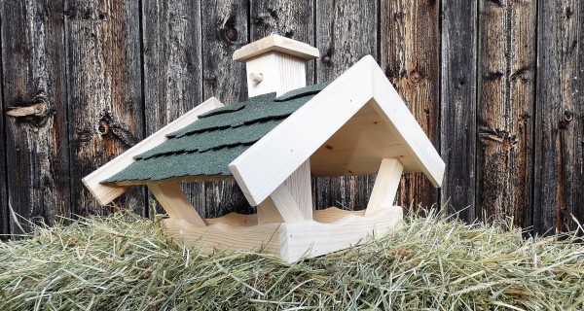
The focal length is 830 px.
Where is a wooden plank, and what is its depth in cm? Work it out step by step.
Pixel: (297, 133)
Opposite edges: (242, 188), (373, 63)
Size in the image = sqrt((373 - 242)**2 + (188 - 63)**2) = 181 px
Real size ~ 23.3 cm
Depth = focal length * real size / size in the image = 830 * 23.3 / 181 = 106.8 cm
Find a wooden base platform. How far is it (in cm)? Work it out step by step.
Pixel: (287, 233)
Opposite edges: (166, 233), (400, 225)
Size in the image = sqrt((400 - 166)**2 + (233 - 225)**2) = 234 px
Real size ~ 32.9 cm
Depth = focal length * real size / size in the image = 830 * 32.9 / 234 = 116.7 cm
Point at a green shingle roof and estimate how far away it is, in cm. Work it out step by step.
Pixel: (216, 137)
Opposite edges: (101, 182), (327, 85)
Size in the image = sqrt((327 - 101)**2 + (182 - 85)**2) = 246 px
Real size ~ 34.9 cm
Depth = focal length * real size / size in the image = 830 * 34.9 / 246 = 117.8 cm
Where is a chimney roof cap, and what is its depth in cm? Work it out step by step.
Pixel: (276, 47)
Opposite edges: (234, 52), (317, 49)
Size in the image = sqrt((317 - 234)**2 + (52 - 49)**2) = 83 px
Real size ~ 12.7 cm
Depth = focal length * real size / size in the image = 830 * 12.7 / 83 = 127.0 cm
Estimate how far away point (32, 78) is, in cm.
148.2
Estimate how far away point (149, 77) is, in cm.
155.3
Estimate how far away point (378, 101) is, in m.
1.17
